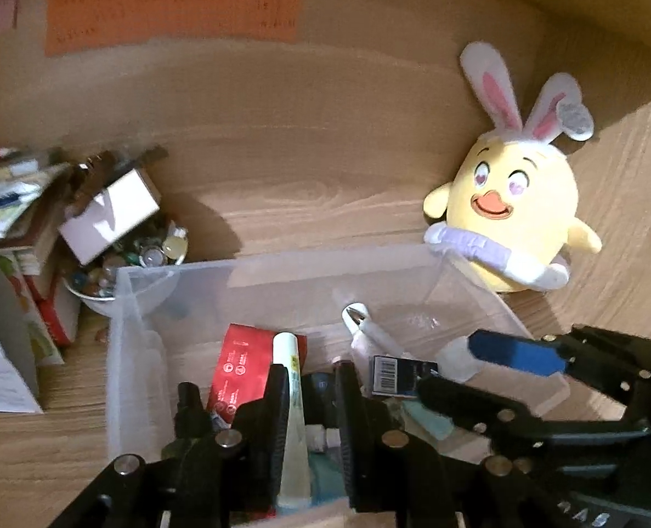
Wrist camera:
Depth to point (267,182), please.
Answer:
Point (267,182) sits about 12.5 in away.
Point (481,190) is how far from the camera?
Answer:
About 12.6 in.
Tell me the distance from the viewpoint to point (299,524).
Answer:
It's roughly 6.0 in from the lens.
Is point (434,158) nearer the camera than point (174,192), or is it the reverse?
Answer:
Should be point (174,192).
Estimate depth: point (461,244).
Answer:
12.3 in.
